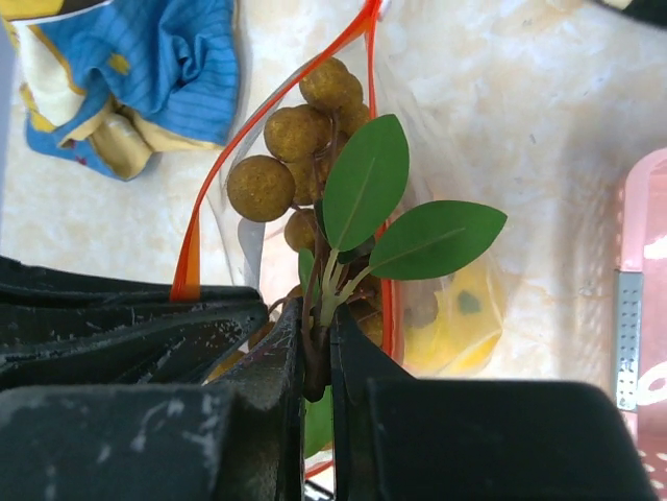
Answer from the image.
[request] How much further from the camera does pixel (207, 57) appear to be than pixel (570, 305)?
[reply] Pixel (207, 57) sits 7.1 cm further back.
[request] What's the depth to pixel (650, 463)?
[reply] That's 29.0 cm.
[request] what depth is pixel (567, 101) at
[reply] It's 28.9 cm away.
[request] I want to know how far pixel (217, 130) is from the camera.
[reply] About 37.3 cm.
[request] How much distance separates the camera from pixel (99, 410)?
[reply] Close to 3.2 cm.
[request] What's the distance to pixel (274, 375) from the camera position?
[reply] About 8.2 cm from the camera.
